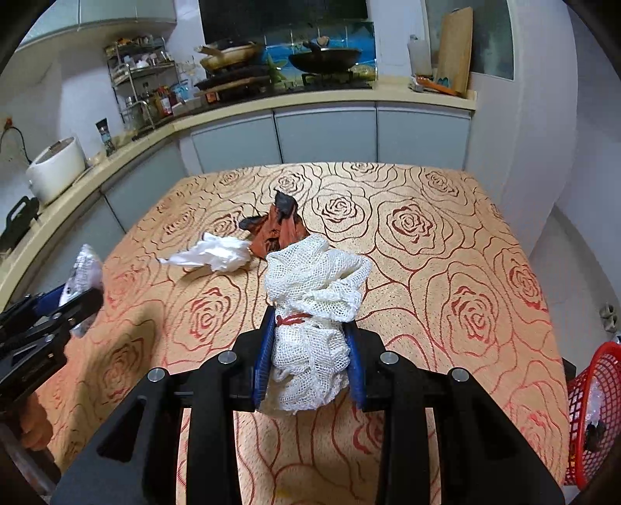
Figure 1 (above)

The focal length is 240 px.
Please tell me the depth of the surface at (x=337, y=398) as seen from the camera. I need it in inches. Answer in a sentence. The camera is 5.9 inches from the surface at (x=337, y=398).
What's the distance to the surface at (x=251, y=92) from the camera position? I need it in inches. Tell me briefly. 31.8 inches from the camera.
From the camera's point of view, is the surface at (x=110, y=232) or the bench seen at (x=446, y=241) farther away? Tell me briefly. Looks like the surface at (x=110, y=232).
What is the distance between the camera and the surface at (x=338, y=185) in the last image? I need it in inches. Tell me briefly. Looks like 14.5 inches.
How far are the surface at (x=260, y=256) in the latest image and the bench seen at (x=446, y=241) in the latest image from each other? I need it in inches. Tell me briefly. ~8.4 inches
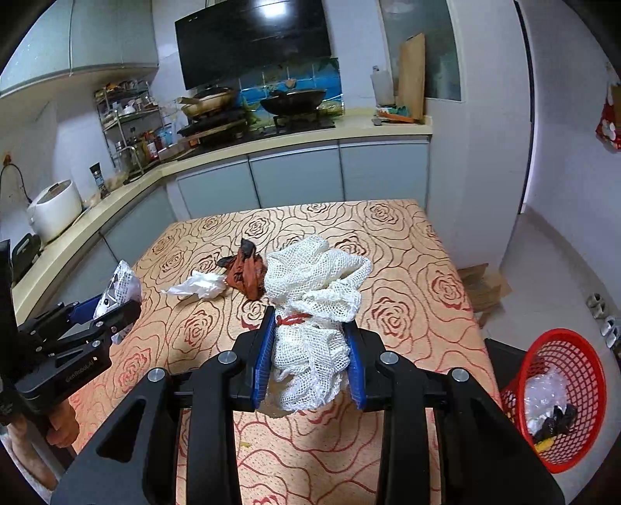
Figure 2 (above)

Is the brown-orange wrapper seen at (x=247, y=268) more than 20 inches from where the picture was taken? No.
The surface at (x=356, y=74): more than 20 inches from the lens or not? Yes.
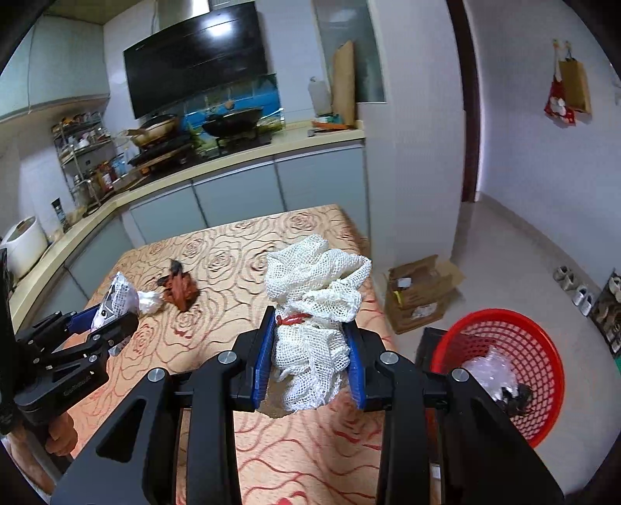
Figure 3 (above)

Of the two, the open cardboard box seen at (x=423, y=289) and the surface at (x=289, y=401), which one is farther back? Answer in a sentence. It would be the open cardboard box seen at (x=423, y=289).
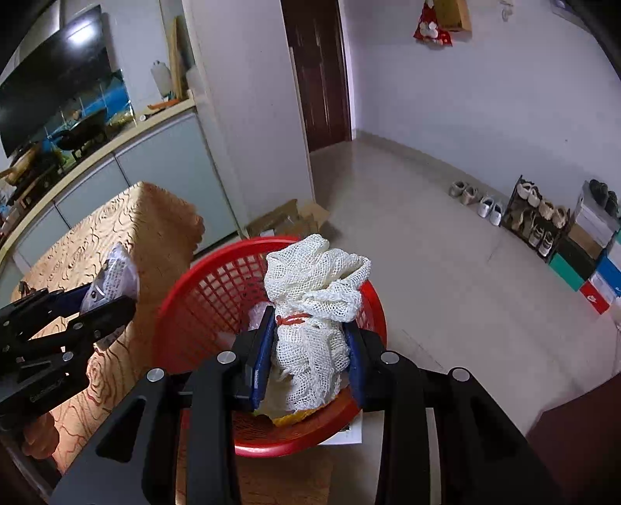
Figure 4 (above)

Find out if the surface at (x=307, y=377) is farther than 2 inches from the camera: Yes.
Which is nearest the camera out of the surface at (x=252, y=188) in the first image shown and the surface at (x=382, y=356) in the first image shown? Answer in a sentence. Pretty sure it's the surface at (x=382, y=356) in the first image shown.
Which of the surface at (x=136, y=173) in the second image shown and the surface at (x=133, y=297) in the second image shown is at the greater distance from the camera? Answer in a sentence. The surface at (x=136, y=173) in the second image shown is farther.
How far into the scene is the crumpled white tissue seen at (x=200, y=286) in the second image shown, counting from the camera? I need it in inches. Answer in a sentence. Its depth is about 12.4 inches.
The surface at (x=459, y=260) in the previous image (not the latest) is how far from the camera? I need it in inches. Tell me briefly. Depth: 49.9 inches.
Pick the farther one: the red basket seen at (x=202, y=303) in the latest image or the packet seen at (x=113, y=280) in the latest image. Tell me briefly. Probably the red basket.
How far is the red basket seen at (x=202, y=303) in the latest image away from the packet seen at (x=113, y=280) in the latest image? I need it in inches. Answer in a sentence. The distance is about 5.1 inches.
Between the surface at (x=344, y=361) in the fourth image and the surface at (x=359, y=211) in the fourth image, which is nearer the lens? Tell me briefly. The surface at (x=344, y=361) in the fourth image, I think.
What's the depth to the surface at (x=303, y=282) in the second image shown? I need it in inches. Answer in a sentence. I'd estimate 3.9 inches.
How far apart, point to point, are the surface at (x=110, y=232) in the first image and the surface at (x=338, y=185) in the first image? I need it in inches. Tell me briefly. Roughly 26.1 inches.
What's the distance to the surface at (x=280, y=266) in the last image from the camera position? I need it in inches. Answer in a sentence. It's 4.2 inches away.
